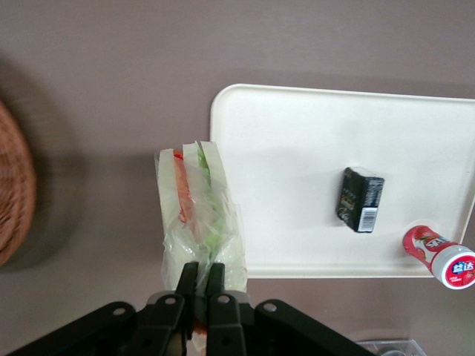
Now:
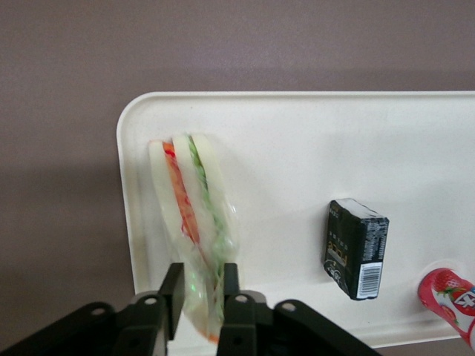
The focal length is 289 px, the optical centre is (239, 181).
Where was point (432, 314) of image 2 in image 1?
[411, 257]
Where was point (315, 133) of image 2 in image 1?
[340, 119]
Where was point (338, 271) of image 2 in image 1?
[347, 213]
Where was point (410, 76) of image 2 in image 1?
[410, 84]
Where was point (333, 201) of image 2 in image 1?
[348, 168]
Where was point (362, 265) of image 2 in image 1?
[363, 208]
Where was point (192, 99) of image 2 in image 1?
[261, 90]
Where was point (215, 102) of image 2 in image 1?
[275, 93]
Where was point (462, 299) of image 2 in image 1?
[431, 242]
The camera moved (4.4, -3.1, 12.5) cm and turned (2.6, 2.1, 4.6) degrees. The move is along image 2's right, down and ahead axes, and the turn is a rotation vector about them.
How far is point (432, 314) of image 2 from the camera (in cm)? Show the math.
Same point in image 1: (411, 257)
Lens distortion: small
Without the rotation = (411, 257) rotated by (-2.6, -2.1, -4.6) degrees = (405, 256)
Shift in y = 256 - 314 = -58 px
Pixels from centre = 256 - 181 = 75 px
Depth = (focal length * move down - pixels from centre * move ahead) / shift = (289 * (-3.1) - 75 * 12.5) / (-58) = (-895.9 - 937.5) / (-58) = -1833.4 / (-58) = 31.6 cm
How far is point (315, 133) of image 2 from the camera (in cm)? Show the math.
Same point in image 1: (340, 119)
Lens distortion: small
Without the rotation = (340, 119) rotated by (-2.6, -2.1, -4.6) degrees = (323, 126)
Shift in x = 323 - 315 = 8 px, too small to triangulate
Depth ≈ 25.6 cm
